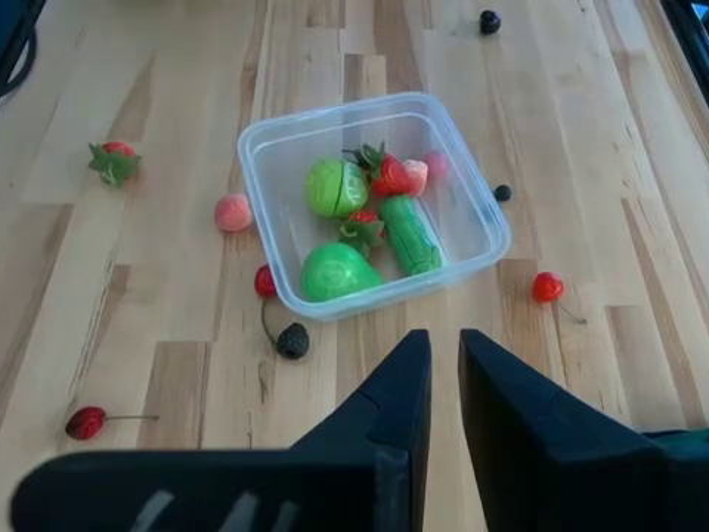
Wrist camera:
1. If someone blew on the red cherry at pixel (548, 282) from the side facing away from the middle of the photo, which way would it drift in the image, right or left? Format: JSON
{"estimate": "left"}
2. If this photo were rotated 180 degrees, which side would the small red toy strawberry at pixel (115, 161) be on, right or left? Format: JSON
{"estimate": "right"}
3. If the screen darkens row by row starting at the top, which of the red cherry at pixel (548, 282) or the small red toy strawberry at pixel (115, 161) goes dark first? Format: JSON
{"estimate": "the small red toy strawberry"}
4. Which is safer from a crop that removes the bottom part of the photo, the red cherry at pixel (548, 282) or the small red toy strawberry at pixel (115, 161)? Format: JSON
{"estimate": "the small red toy strawberry"}
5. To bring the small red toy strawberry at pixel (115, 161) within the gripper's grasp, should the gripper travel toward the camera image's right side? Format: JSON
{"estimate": "no"}
